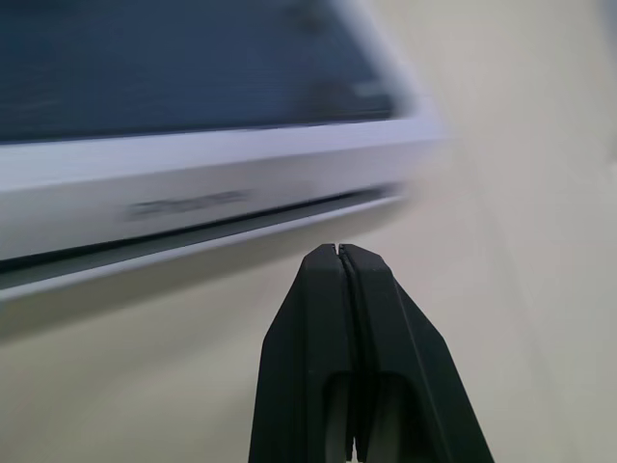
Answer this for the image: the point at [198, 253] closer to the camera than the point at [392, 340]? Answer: no
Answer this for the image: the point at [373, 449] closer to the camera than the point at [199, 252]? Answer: yes
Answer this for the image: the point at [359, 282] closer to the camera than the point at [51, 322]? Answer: yes
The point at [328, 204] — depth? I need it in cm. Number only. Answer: 16.4
